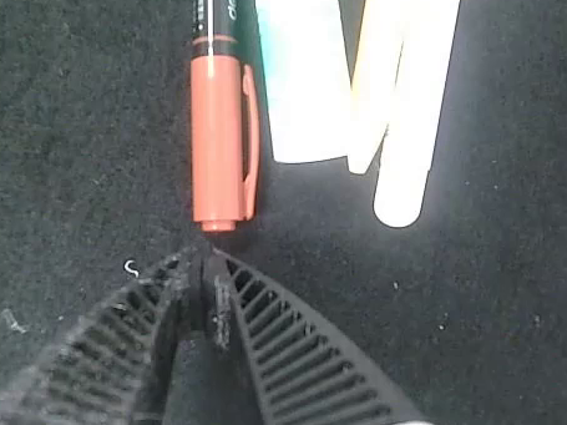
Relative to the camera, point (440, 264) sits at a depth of 14.8cm.
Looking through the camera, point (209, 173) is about 13.3cm away.
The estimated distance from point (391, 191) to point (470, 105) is 3.1cm.
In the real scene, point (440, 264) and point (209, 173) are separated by 6.3cm, point to point.
